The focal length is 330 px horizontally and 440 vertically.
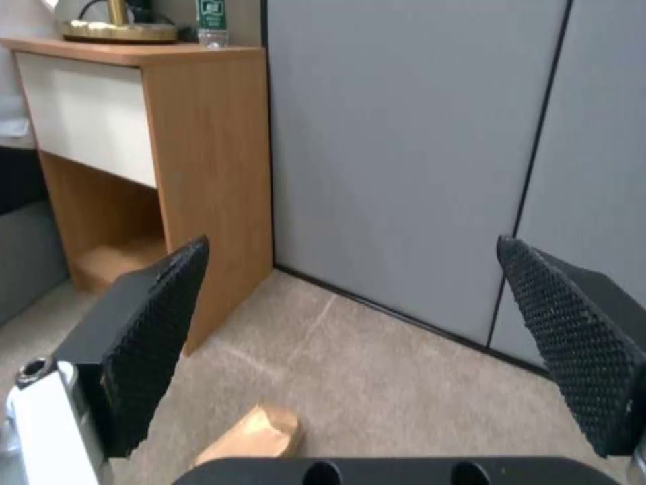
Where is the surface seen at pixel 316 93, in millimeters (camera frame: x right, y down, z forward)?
(-15, -246, 718)

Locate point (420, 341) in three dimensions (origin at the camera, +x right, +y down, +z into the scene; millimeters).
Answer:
(223, 170, 744)

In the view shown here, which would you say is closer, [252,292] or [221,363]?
[221,363]

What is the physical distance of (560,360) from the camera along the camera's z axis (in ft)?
0.291

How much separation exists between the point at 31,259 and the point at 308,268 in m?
0.650

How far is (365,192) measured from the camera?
0.736m

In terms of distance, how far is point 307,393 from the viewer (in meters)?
0.628

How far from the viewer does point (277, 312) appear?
2.611 ft

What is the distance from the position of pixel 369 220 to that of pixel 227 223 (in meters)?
0.321

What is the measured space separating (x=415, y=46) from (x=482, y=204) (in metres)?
0.258

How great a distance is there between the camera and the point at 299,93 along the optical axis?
0.737m

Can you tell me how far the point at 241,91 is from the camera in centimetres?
68.8

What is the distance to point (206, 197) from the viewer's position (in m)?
0.651

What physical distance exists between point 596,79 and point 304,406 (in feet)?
2.058

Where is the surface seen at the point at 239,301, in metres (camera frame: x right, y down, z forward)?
(-0.208, 0.111, 0.814)

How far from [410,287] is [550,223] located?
0.946ft

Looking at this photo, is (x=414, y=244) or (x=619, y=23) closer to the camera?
(x=619, y=23)

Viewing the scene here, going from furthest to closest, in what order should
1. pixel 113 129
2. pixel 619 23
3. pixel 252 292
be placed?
pixel 252 292 > pixel 113 129 > pixel 619 23

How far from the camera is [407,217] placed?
70.6cm

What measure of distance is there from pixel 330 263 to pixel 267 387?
29.8cm

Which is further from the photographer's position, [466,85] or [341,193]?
[341,193]

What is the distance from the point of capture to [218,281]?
72.9 centimetres

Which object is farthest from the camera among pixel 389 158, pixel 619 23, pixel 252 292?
pixel 252 292
